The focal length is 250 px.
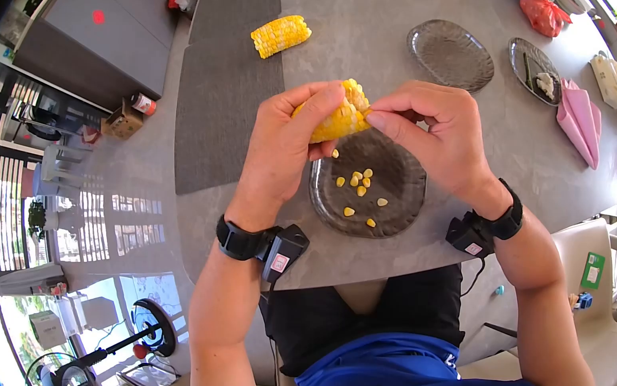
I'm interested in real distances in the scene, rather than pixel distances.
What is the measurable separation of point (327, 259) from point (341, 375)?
0.690 feet

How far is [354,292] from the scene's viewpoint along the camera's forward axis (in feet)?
1.919

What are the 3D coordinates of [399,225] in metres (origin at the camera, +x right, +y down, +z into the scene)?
(0.112, 0.041, 0.289)

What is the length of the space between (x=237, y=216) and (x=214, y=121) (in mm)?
195

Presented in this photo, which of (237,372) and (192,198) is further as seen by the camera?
(192,198)

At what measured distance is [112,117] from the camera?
1.104 metres

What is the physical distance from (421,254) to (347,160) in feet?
0.526

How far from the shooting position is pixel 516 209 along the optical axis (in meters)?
0.193

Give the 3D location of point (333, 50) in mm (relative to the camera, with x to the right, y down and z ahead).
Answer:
(36, -224, 337)

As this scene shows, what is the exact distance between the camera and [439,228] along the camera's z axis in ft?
0.957

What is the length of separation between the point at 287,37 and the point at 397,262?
355 millimetres

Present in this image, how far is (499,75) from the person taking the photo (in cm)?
29.4

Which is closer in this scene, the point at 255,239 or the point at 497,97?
the point at 255,239

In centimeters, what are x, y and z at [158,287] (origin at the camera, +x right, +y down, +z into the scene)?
(-224.4, 135.3, 294.1)

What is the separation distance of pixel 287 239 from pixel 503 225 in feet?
0.770

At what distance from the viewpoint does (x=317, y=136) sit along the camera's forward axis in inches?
9.18

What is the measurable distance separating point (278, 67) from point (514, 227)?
1.277 feet

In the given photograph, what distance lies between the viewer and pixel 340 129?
0.729 ft

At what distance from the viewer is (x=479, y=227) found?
0.749ft

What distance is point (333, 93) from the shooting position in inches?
7.85
